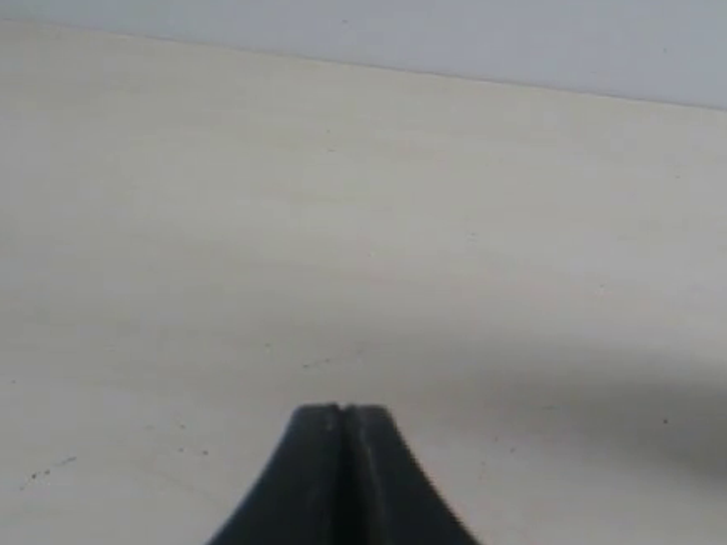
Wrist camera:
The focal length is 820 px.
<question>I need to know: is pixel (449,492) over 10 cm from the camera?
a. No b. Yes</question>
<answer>b</answer>
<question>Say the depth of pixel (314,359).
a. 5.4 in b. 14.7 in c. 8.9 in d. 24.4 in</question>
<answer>b</answer>
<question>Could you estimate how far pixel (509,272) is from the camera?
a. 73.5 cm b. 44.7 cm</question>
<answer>b</answer>
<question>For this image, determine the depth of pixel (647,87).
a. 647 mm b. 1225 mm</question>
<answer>a</answer>
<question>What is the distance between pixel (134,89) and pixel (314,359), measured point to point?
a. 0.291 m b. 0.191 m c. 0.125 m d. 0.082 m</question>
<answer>a</answer>
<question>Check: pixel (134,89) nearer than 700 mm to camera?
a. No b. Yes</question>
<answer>b</answer>
